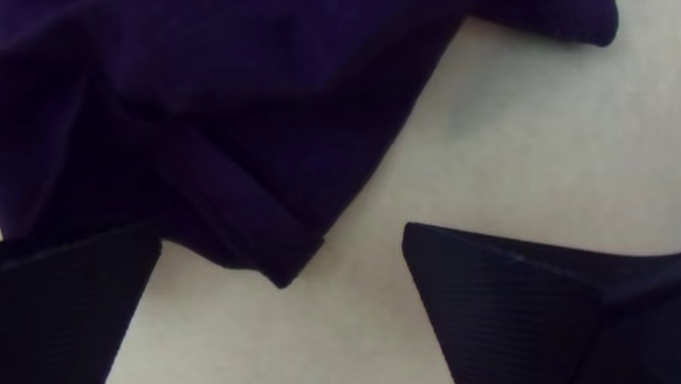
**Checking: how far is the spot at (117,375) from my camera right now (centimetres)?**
Approximately 16.5 centimetres

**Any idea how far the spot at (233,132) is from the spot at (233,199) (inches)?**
Approximately 0.8 inches

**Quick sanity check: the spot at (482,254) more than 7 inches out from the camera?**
No

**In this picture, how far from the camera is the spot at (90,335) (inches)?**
Approximately 2.7 inches

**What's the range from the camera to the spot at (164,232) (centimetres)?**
Approximately 12.9 centimetres

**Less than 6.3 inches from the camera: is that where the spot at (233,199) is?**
Yes

